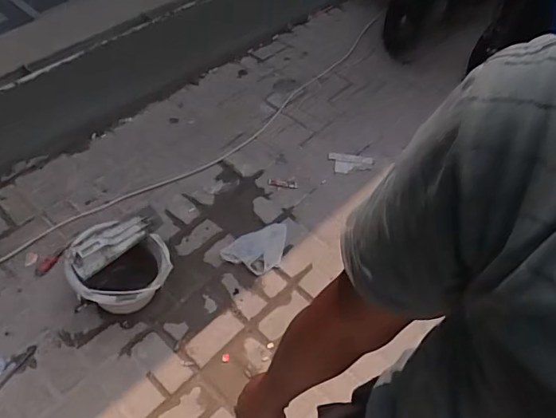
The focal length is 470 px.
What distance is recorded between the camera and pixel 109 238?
142.0cm

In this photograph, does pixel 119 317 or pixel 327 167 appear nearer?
pixel 119 317

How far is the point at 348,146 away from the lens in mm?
1982

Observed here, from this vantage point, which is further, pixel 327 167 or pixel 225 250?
pixel 327 167

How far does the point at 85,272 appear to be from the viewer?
1382 mm

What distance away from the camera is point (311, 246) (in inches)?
66.90

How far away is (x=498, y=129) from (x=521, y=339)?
0.099 meters

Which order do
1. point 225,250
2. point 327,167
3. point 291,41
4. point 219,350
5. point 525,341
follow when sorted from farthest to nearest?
point 291,41 → point 327,167 → point 225,250 → point 219,350 → point 525,341

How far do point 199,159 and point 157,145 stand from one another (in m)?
0.215

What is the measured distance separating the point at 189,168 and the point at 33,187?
2.034 ft

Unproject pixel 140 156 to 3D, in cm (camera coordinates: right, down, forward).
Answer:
(-58.6, -22.3, 200.2)

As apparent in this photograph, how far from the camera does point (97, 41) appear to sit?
2.253 metres

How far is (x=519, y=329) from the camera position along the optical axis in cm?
22.1

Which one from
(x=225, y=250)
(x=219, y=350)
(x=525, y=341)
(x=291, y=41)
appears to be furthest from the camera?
(x=291, y=41)

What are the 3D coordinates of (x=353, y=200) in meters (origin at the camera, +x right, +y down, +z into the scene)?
(0.293, -0.033, 1.825)

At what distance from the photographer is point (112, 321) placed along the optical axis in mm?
1492

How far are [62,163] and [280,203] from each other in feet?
3.048

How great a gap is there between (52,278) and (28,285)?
81 millimetres

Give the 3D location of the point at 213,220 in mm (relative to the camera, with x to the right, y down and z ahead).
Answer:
(-243, 43, 1755)

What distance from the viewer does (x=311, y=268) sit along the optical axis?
65.31 inches

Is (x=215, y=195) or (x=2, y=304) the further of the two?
(x=215, y=195)

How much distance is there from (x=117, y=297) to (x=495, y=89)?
1.268 metres

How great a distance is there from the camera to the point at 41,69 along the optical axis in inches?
84.66
